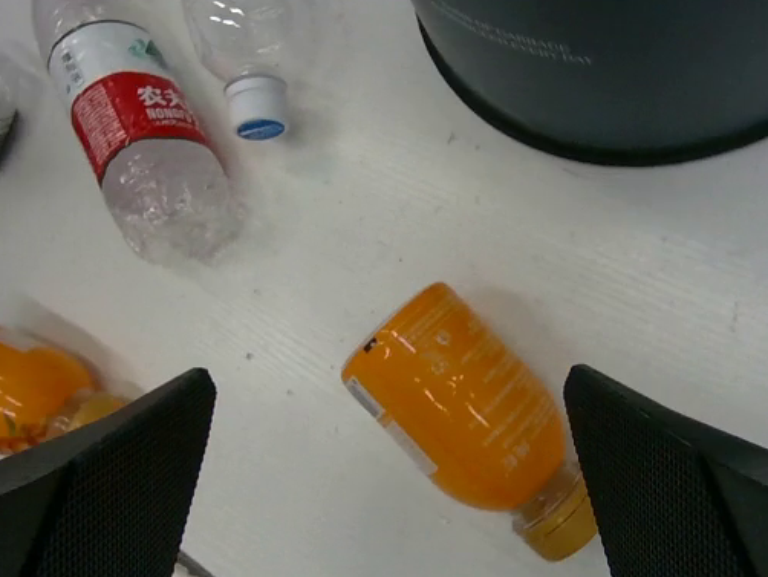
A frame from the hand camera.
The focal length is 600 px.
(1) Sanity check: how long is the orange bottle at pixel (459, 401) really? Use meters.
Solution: 0.120 meters.
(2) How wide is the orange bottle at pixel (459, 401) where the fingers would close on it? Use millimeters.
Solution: 59 millimeters.
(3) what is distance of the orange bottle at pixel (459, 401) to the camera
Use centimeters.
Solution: 23.3 centimeters.
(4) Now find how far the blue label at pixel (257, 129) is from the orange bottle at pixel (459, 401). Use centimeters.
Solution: 17.6 centimeters.
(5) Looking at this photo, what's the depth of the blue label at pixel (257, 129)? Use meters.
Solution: 0.310 meters.
